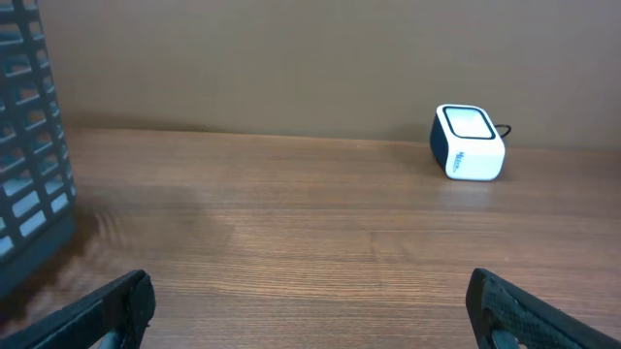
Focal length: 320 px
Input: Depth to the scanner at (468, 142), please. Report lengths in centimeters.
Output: 48.0 centimetres
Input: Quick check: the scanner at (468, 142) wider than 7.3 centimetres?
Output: yes
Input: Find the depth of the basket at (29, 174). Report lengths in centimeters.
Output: 28.2 centimetres
